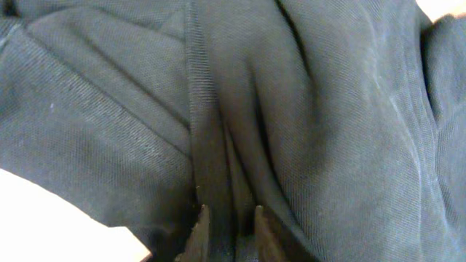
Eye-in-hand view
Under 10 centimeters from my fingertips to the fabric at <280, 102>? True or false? true
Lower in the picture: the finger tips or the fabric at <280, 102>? the finger tips
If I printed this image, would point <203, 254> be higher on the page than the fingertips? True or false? false
